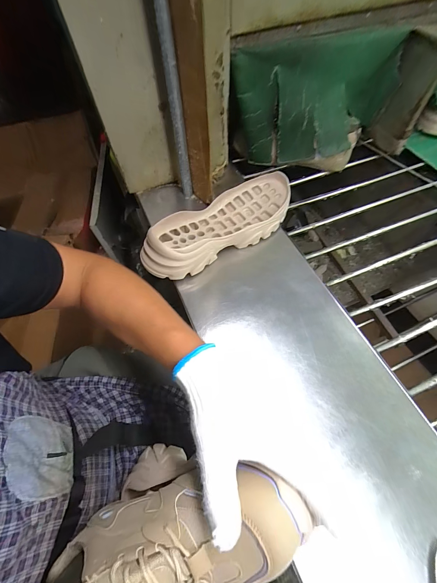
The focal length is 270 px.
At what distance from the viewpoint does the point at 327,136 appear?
23.81 inches

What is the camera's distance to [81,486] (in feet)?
1.086

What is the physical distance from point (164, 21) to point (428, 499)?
2.131ft

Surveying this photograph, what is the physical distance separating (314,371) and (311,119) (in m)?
0.528

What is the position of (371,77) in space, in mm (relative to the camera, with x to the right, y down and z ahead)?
(326, -456, 572)

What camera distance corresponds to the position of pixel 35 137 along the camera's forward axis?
109.3 centimetres

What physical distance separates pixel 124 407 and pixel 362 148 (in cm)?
85.7

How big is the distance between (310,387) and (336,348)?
74mm

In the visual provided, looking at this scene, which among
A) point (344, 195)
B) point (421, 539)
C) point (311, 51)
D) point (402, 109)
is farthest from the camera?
point (344, 195)

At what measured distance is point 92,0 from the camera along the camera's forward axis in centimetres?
34.3

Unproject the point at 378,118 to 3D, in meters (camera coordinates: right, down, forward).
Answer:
(0.396, -0.429, 0.665)

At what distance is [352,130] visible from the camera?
595 millimetres

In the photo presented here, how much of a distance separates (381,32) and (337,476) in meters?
0.805

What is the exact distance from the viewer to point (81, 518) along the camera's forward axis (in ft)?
1.056

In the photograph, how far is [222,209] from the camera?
0.527 metres

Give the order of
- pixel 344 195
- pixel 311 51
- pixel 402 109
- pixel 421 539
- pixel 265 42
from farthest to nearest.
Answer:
1. pixel 344 195
2. pixel 402 109
3. pixel 311 51
4. pixel 265 42
5. pixel 421 539

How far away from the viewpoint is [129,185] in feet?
1.800

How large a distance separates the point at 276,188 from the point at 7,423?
0.532 metres

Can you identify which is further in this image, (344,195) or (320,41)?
(344,195)

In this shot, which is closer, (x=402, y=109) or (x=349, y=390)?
(x=349, y=390)

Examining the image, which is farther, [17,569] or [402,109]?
[402,109]

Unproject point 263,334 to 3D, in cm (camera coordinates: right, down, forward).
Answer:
(7.0, 6.8, 42.2)

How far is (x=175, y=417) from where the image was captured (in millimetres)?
495
